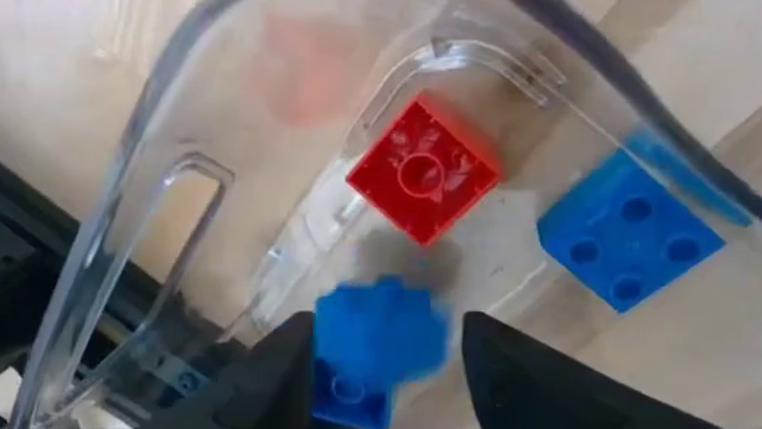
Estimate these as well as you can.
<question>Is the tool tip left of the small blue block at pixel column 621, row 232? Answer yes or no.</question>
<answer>Yes.</answer>
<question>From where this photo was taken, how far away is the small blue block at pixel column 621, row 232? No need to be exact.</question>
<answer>5 inches.</answer>
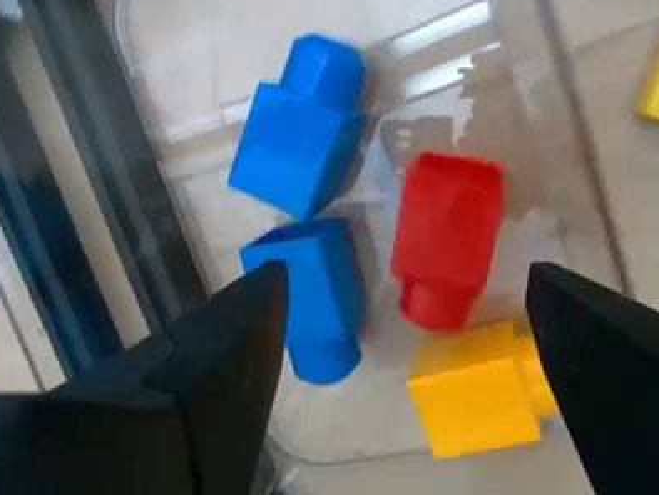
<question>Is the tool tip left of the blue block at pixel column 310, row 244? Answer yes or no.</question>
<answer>No.</answer>
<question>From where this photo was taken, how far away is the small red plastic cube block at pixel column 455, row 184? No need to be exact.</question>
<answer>7 inches.</answer>
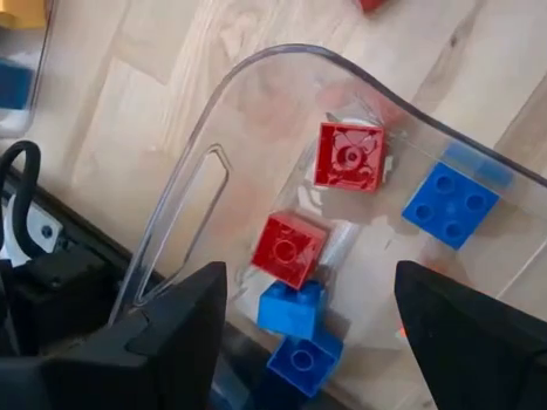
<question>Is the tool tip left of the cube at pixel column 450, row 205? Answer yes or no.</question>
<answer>Yes.</answer>
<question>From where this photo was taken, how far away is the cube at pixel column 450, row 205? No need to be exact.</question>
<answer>7 inches.</answer>
